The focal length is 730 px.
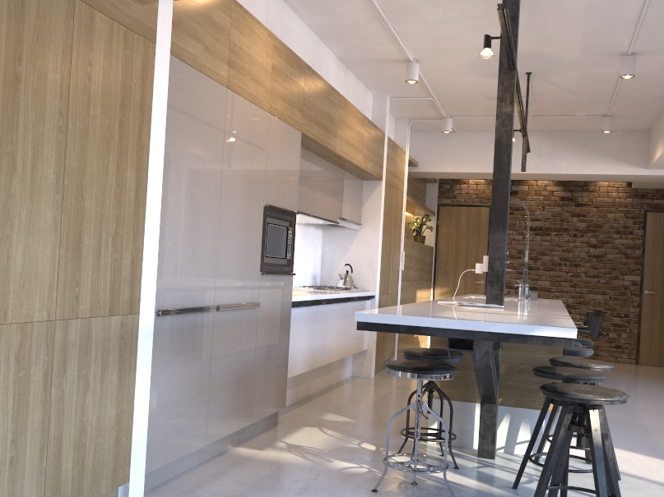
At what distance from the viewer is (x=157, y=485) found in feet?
11.2

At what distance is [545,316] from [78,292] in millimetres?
2040

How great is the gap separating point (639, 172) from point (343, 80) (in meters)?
4.06

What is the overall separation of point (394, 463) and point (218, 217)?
153 cm

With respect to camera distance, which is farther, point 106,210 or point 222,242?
point 222,242

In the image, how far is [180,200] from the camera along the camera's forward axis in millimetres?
3406

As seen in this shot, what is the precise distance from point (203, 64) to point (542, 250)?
7828 millimetres

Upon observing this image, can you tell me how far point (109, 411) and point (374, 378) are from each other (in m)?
4.63

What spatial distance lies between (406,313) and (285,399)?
2.18 metres

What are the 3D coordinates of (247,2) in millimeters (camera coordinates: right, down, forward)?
(-509, -1481, 4393)

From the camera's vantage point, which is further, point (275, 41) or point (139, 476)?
point (275, 41)

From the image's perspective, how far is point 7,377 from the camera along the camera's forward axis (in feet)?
7.72

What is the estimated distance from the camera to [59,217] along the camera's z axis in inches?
101

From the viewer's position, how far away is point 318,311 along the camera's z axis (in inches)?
224

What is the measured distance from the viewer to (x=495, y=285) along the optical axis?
14.3 ft

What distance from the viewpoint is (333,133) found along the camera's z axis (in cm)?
570

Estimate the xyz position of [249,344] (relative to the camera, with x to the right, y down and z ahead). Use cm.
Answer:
(-48, 57, 428)

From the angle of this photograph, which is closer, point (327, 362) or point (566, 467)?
point (566, 467)

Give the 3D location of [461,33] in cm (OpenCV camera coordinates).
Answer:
(95, -159, 543)

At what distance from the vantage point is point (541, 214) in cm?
1047

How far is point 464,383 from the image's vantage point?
15.0 feet

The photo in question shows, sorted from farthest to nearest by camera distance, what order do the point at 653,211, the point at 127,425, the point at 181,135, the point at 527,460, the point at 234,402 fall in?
the point at 653,211 → the point at 234,402 → the point at 527,460 → the point at 181,135 → the point at 127,425

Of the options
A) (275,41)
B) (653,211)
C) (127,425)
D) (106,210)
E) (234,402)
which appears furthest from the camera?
(653,211)
